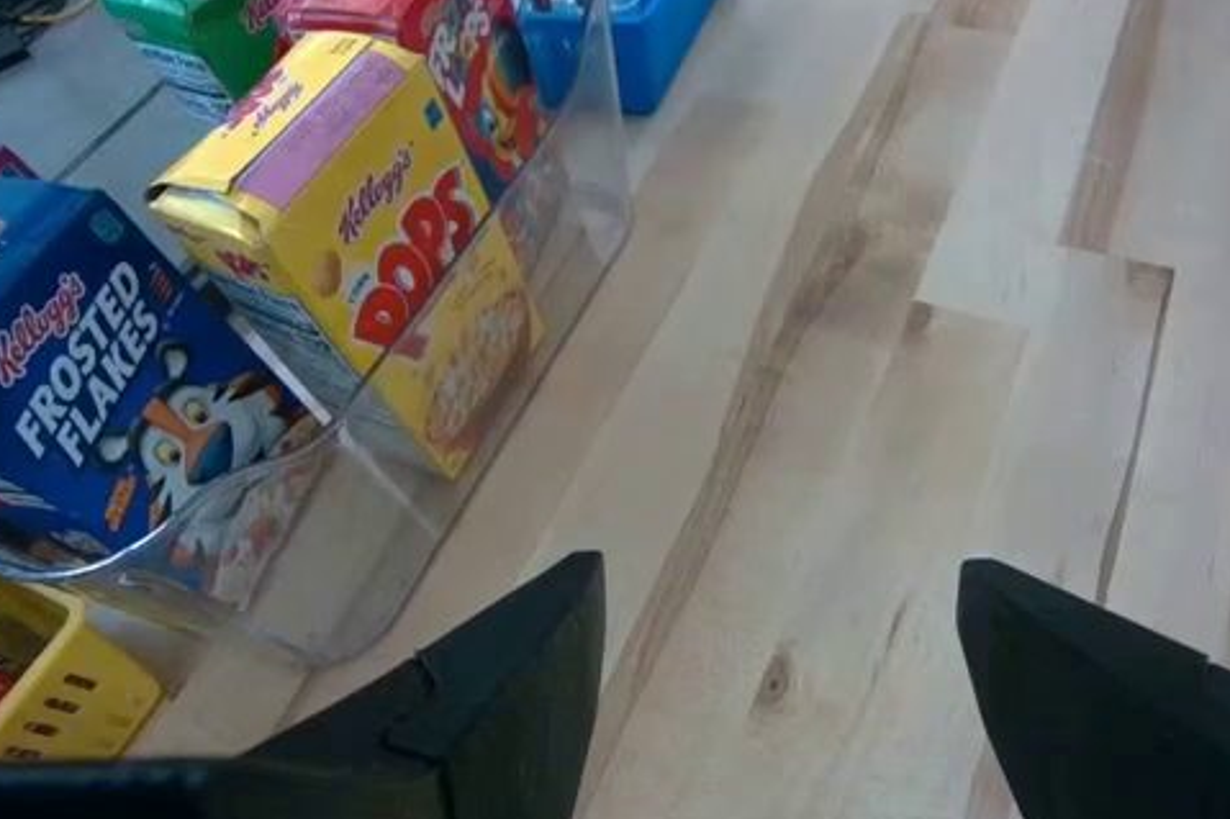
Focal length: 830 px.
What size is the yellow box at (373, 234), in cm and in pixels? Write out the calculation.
Real size ≈ 12.1 cm
Opposite edges: (253, 96), (505, 384)
Apparent size = sqrt((505 - 253)^2 + (384 - 96)^2) = 383 px
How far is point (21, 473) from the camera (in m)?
0.202
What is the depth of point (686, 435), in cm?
29.8
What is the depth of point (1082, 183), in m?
0.337
